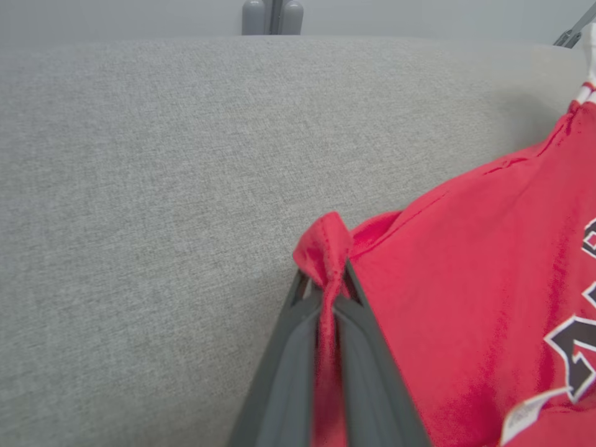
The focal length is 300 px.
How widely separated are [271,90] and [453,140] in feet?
0.49

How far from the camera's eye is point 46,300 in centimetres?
13.3

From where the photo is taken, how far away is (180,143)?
18.8 centimetres

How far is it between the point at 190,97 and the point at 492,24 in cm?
95.4

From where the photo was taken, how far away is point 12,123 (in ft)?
0.58

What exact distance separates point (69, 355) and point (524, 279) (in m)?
0.23

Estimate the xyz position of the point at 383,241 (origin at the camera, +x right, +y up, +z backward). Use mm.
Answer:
(47, -10, -163)

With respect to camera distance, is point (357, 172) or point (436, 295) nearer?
point (436, 295)

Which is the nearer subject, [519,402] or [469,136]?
[519,402]

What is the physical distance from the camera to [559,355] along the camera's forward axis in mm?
149

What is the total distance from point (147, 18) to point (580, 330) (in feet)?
2.23

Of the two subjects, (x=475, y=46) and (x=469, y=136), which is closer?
(x=469, y=136)

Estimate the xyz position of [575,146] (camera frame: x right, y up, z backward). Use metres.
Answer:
(0.228, 0.064, -0.222)

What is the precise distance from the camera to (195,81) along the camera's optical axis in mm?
222

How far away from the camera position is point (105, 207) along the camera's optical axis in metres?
0.16

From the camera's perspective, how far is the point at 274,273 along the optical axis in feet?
0.51

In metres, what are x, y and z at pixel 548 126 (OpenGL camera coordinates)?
(0.270, 0.106, -0.298)

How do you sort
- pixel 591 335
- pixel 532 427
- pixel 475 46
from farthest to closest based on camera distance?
1. pixel 475 46
2. pixel 591 335
3. pixel 532 427

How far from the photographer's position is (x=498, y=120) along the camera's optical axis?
27.6cm

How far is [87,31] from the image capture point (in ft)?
1.67

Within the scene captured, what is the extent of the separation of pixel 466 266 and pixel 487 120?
17.8cm

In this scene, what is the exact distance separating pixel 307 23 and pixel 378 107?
49.1 cm

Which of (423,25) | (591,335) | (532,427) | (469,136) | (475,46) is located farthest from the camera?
(423,25)
